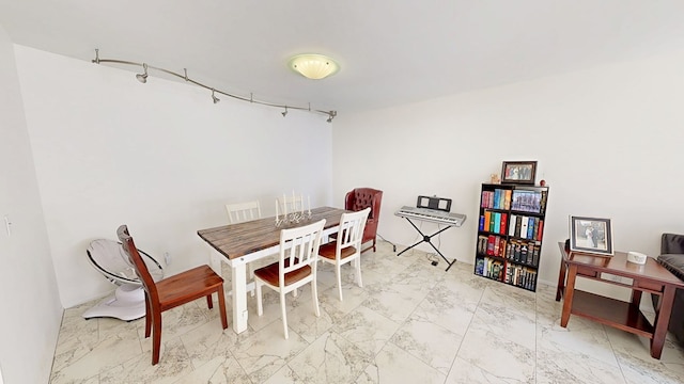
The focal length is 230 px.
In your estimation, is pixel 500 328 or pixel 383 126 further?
pixel 383 126

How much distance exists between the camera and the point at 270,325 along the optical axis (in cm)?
206

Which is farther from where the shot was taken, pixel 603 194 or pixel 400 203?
pixel 400 203

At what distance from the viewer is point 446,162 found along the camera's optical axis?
3.33 m

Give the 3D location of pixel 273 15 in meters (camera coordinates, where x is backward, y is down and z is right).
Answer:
(-1.48, -1.13, -0.44)

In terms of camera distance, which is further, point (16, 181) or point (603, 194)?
point (603, 194)

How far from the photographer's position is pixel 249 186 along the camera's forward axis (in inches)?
138

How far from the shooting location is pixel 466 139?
3.13 m

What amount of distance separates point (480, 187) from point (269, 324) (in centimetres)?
295

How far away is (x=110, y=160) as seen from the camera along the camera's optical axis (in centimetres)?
236

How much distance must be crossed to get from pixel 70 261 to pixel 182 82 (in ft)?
7.06

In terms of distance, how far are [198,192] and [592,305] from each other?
14.2ft

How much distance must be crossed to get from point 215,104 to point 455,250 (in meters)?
3.87

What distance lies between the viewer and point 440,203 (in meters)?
3.36

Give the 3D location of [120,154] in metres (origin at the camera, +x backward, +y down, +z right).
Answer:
(-2.40, -0.39, -2.29)

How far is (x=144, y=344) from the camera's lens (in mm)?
1835

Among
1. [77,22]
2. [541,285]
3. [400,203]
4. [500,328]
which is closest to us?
[77,22]

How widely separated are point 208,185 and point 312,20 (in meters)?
2.44

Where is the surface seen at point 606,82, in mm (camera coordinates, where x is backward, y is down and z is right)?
(-2254, -1064, 2569)

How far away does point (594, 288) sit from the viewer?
2.47 meters

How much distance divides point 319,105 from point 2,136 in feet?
10.0

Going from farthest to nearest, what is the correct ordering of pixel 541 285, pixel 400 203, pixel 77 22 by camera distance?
pixel 400 203 → pixel 541 285 → pixel 77 22

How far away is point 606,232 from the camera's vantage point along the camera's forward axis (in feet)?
6.79
